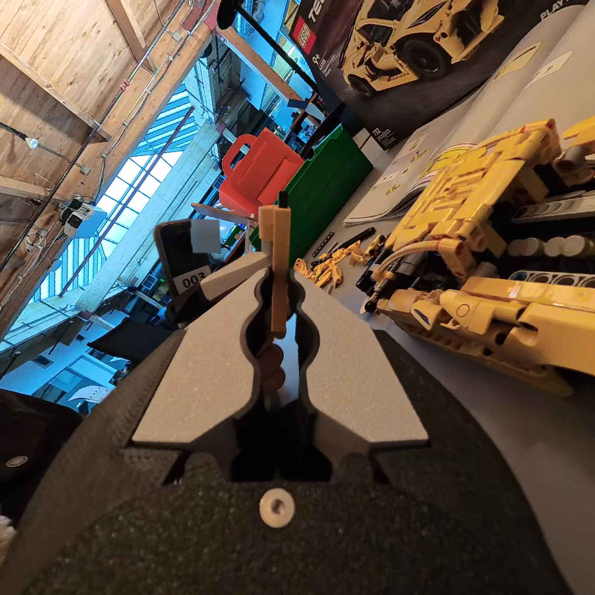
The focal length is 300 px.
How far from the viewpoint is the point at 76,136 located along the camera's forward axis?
13.801ft

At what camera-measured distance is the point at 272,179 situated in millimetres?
1101

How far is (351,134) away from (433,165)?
0.998 metres

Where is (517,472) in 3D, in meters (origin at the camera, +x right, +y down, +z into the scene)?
(0.086, 0.069, 0.120)

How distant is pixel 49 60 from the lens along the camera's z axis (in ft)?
10.180

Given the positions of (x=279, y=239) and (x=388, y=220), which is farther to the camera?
(x=388, y=220)

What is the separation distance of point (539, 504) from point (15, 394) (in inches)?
18.53

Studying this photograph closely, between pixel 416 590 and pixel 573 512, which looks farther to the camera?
pixel 573 512

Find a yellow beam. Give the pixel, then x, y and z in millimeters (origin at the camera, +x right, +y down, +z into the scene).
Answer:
(278,267), at (-10, -15, 142)

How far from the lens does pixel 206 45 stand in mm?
4713

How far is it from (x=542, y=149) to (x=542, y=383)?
9.9cm

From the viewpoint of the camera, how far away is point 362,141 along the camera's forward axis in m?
0.885

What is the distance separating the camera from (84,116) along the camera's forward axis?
12.038 ft

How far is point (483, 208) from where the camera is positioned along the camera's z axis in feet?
0.425

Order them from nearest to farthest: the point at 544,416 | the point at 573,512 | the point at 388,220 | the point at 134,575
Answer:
the point at 134,575, the point at 573,512, the point at 544,416, the point at 388,220

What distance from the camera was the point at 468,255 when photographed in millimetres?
136

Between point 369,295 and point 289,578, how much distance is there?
0.813 ft

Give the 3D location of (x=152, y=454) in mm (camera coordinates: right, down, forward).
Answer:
(-30, 33, 60)
